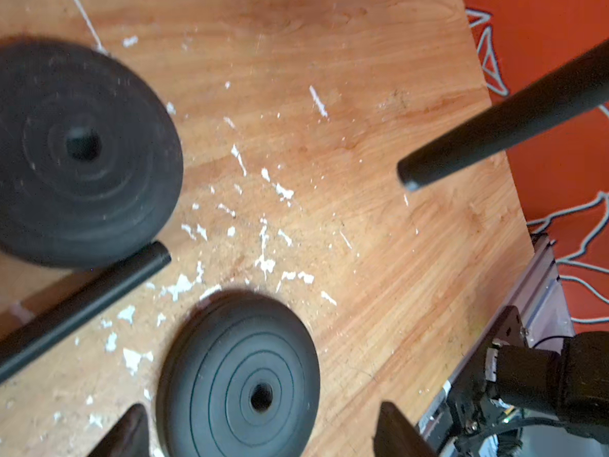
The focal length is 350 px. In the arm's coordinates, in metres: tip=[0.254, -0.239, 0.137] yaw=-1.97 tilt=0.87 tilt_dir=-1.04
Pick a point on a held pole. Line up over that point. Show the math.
Held pole: at (563, 89)
Where the gripper would land: (133, 357)
Gap right in the image ~ 0.081 m
Gap up in the image ~ 0.093 m
Image right, in the arm's axes = (cos(yaw), sin(yaw)) = (cos(-1.97), sin(-1.97)) = (-0.389, -0.921)
Image up, in the arm's axes = (-sin(yaw), cos(yaw)) = (0.921, -0.389)
Move = gap right * image right + gap up * image up = 0.081 * (-0.389, -0.921) + 0.093 * (0.921, -0.389) = (0.054, -0.111) m
Goal = tip + move = (0.254, -0.239) + (0.054, -0.111) = (0.308, -0.350) m
Distance to move = sqrt(0.054**2 + (-0.111)**2) = 0.123 m
Lined up before the move (within 0.02 m)? 0.123 >= 0.02, so no
